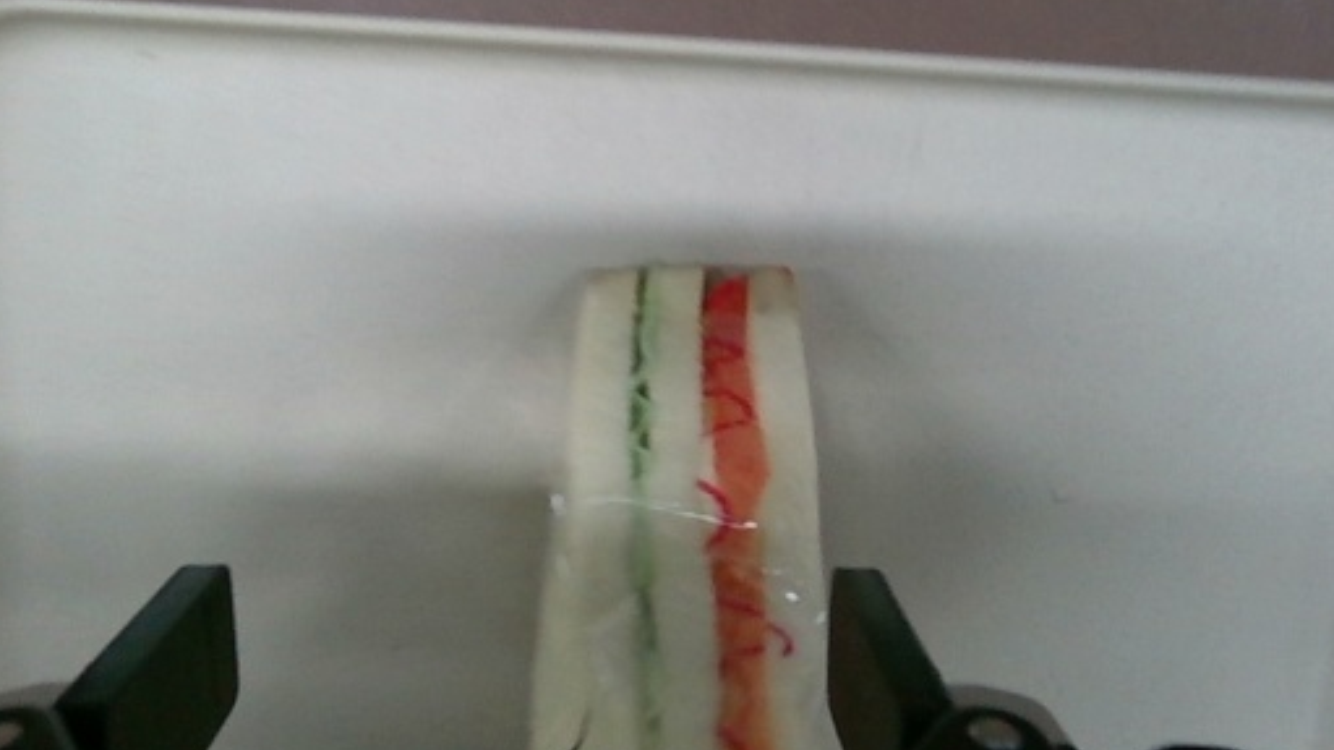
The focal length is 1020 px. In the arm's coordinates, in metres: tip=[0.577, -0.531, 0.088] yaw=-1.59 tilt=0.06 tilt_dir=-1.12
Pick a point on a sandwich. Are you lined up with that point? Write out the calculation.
Sandwich: at (687, 531)
Spot straight below the gripper: (542, 511)
Offset right in the picture ≈ 0.026 m
Offset up in the picture ≈ 0.000 m
Picture right, in the arm's axes = (cos(yaw), sin(yaw)) = (cos(-1.59), sin(-1.59)) = (-0.019, -1.000)
Picture up, in the arm's axes = (-sin(yaw), cos(yaw)) = (1.000, -0.019)
Move = offset right × picture right + offset up × picture up = 0.026 × (-0.019, -1.000) + 0.000 × (1.000, -0.019) = (0.000, -0.026) m
Goal = tip + move = (0.577, -0.531) + (0.000, -0.026) = (0.577, -0.557) m
Length of the move = √(0.000² + (-0.026)²) = 0.026 m
Lined up (within 0.02 m)? 0.026 ≥ 0.02, so no
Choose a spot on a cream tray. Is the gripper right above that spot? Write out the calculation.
Cream tray: at (168, 273)
Spot straight below the gripper: (542, 511)
Offset right in the picture ≈ -0.086 m
Offset up in the picture ≈ 0.039 m
Picture right, in the arm's axes = (cos(yaw), sin(yaw)) = (cos(-1.59), sin(-1.59)) = (-0.019, -1.000)
Picture up, in the arm's axes = (-sin(yaw), cos(yaw)) = (1.000, -0.019)
Move = offset right × picture right + offset up × picture up = -0.086 × (-0.019, -1.000) + 0.039 × (1.000, -0.019) = (0.041, 0.085) m
Goal = tip + move = (0.577, -0.531) + (0.041, 0.085) = (0.618, -0.446) m
Length of the move = √(0.041² + 0.085²) = 0.094 m
Lined up (within 0.02 m)? 0.094 ≥ 0.02, so no
